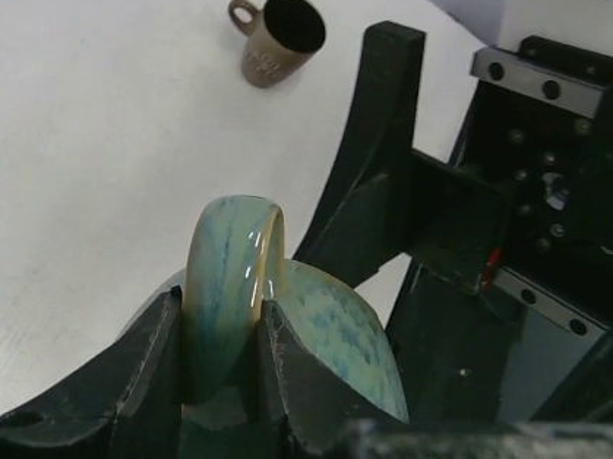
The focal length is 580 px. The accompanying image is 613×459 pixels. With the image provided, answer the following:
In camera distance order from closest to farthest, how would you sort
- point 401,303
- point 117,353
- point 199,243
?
point 117,353
point 199,243
point 401,303

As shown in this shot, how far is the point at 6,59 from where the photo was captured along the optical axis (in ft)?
1.611

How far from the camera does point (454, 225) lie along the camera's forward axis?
9.13 inches

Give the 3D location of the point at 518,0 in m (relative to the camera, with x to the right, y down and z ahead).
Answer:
(0.068, -0.074, 0.195)

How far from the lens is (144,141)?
0.531 m

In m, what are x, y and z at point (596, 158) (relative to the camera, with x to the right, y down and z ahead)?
(0.085, -0.021, 0.179)

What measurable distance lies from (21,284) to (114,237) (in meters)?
0.088

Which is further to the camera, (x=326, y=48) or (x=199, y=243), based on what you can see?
(x=326, y=48)

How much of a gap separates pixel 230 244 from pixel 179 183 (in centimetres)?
42.0

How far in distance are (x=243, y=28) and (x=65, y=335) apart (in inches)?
13.28

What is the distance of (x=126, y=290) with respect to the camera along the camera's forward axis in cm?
48.3

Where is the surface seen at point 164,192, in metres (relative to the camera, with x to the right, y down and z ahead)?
(-0.132, -0.035, 0.526)

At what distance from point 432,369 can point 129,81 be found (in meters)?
0.419

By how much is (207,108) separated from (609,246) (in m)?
0.450

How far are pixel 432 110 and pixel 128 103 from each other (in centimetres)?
37.0

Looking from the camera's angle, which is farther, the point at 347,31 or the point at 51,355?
the point at 347,31

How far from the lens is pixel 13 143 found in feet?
1.550

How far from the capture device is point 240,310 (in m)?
0.126

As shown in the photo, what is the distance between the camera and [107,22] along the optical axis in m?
0.549

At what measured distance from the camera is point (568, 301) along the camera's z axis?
218 mm

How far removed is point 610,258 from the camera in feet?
0.665

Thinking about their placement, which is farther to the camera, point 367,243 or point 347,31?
point 347,31

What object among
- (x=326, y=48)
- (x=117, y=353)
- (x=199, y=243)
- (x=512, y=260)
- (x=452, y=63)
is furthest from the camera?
(x=452, y=63)
